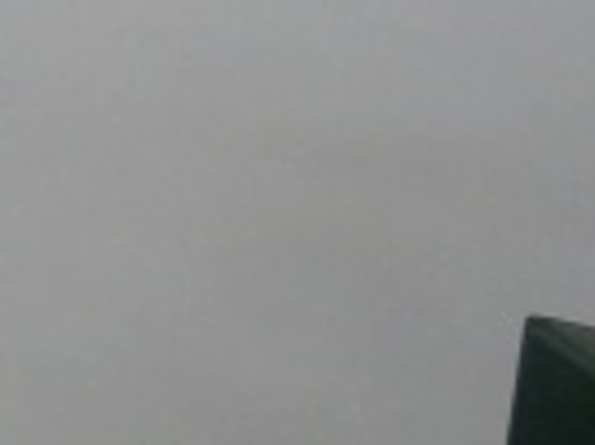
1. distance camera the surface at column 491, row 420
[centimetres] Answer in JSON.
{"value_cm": 18.7}
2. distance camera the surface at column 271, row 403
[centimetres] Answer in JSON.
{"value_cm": 19.5}
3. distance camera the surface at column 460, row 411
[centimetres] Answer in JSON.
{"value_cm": 18.9}
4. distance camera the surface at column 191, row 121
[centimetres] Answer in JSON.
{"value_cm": 24.7}
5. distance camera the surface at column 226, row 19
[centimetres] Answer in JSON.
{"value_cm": 26.8}
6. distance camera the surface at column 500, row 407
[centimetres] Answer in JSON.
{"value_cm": 18.8}
